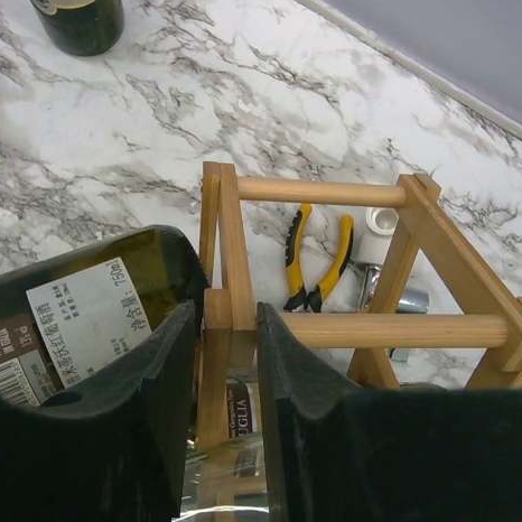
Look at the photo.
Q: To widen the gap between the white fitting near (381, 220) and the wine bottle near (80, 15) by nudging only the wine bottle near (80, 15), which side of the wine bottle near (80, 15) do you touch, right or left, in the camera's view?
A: right
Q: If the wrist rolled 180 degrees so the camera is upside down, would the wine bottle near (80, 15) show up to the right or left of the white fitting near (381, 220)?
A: right
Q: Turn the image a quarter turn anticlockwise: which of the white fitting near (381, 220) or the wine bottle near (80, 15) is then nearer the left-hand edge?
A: the wine bottle
